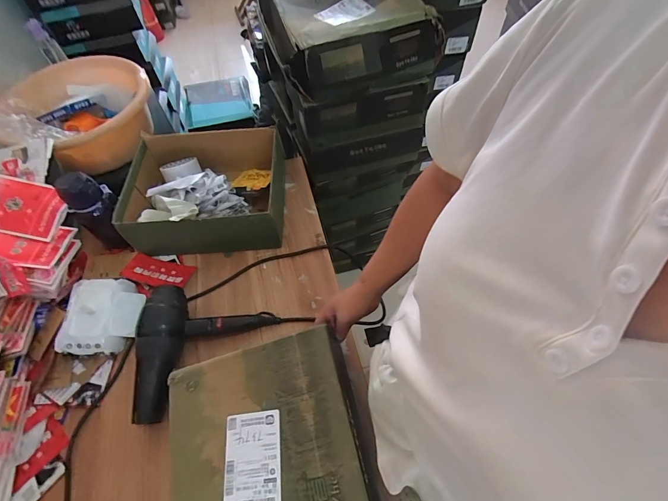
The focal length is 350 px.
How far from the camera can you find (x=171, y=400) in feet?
1.67

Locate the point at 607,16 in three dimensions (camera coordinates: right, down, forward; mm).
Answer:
(153, -131, 194)

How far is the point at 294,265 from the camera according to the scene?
2.499 ft

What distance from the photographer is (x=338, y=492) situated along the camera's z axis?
16.33 inches

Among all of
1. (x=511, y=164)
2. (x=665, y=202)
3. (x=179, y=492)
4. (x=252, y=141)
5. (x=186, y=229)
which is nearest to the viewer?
(x=665, y=202)

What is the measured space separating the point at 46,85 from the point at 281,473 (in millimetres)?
1301

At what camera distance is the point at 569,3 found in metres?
0.22

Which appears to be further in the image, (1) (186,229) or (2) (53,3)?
(2) (53,3)

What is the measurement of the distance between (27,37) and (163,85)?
2.670 feet

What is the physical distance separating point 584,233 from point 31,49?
5.307ft

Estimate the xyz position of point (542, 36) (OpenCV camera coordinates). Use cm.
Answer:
(13.8, -14.1, 22.9)

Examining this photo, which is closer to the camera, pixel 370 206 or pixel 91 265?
pixel 91 265

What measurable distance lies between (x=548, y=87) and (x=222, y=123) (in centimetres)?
163.4

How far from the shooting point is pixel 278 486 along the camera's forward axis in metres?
0.43

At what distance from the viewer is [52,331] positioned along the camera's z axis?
0.64m

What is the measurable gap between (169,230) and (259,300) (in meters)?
0.23

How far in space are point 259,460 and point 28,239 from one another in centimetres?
60.9

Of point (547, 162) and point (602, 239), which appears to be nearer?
point (602, 239)

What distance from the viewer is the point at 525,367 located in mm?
194

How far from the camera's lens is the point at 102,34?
1.50 meters

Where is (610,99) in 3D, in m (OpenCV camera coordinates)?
(0.149, -0.081, 0.186)

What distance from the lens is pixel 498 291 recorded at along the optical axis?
0.708ft

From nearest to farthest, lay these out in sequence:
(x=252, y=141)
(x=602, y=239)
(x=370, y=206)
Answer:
1. (x=602, y=239)
2. (x=252, y=141)
3. (x=370, y=206)
